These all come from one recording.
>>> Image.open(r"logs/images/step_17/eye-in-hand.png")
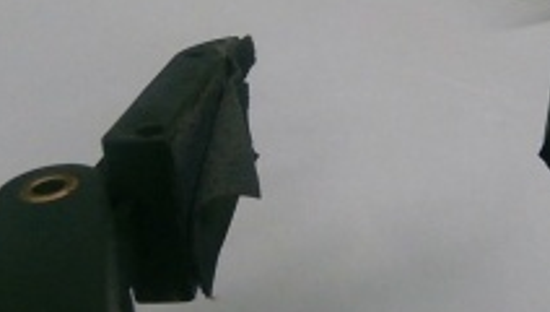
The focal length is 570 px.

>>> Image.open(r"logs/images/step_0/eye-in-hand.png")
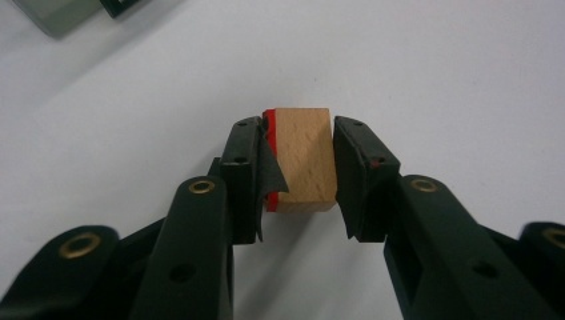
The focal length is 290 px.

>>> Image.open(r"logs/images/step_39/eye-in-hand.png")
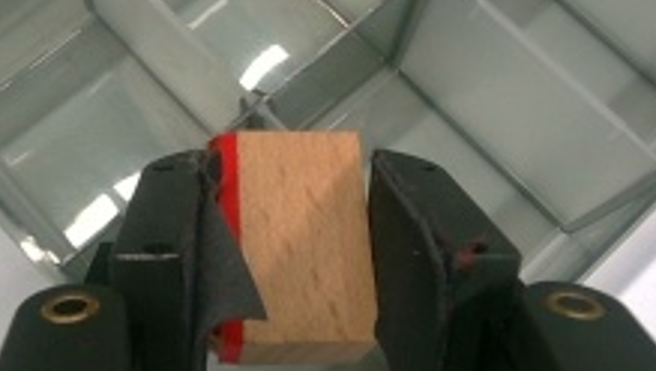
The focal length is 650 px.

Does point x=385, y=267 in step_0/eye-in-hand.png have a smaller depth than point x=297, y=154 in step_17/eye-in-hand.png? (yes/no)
Yes.

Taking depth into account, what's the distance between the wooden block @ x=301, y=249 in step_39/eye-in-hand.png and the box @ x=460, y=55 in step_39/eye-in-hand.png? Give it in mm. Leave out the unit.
77

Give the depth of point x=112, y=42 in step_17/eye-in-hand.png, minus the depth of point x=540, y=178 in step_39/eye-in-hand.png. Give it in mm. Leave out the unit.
46

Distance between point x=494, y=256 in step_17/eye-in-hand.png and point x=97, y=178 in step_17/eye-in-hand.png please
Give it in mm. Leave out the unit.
116

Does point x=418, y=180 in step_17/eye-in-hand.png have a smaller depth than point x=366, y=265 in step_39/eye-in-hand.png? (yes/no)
No.

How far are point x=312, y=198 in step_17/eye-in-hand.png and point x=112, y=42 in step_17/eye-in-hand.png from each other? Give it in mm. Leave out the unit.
95

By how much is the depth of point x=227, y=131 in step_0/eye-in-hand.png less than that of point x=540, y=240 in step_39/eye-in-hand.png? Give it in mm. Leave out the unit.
47

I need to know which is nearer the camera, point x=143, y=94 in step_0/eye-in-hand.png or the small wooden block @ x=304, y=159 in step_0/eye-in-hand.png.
small wooden block @ x=304, y=159 in step_0/eye-in-hand.png

